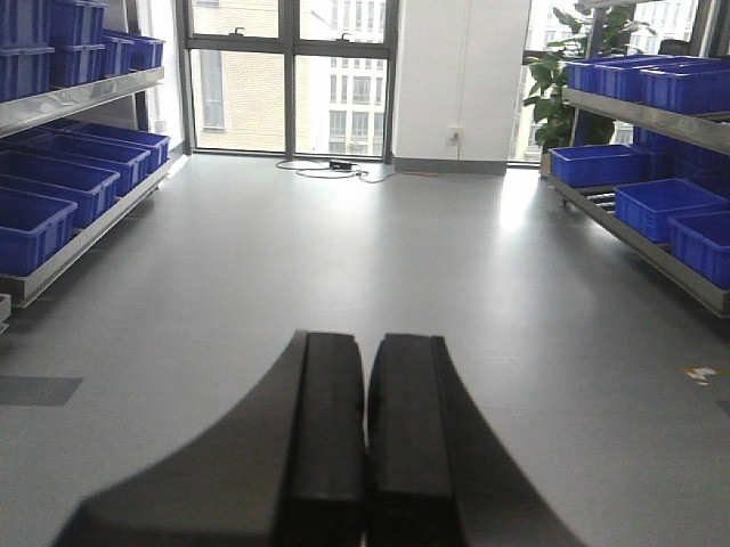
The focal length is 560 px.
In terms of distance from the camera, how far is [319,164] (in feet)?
14.289

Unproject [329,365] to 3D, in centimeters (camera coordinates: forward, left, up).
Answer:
(10.8, 0.5, -2.3)

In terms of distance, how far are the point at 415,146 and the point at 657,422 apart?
293.1 centimetres

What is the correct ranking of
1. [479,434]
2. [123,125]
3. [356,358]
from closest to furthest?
[479,434]
[356,358]
[123,125]

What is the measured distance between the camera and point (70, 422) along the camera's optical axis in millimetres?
1450

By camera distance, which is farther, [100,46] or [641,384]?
[100,46]

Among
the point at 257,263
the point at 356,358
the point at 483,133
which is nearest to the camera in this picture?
the point at 356,358

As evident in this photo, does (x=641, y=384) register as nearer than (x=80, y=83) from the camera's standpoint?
Yes

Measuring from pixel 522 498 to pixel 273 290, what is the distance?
218.6 cm

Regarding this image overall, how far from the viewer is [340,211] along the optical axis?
3.248 metres

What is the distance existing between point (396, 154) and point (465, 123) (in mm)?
552

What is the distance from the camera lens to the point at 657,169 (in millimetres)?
3084

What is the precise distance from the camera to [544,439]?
4.861 ft

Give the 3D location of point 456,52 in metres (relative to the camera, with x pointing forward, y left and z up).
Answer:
(3.997, -0.723, 1.372)

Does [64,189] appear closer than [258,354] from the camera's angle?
No

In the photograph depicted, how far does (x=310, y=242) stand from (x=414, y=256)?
51.5 cm

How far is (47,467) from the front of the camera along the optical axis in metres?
1.299

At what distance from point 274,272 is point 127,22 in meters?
1.836

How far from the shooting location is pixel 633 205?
2.473 metres

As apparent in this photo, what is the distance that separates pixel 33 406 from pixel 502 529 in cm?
172.3

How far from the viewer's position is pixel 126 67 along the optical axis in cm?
266.6

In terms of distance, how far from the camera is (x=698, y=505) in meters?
1.296

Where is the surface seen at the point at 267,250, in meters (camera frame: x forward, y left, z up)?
(2.633, 0.406, -0.015)
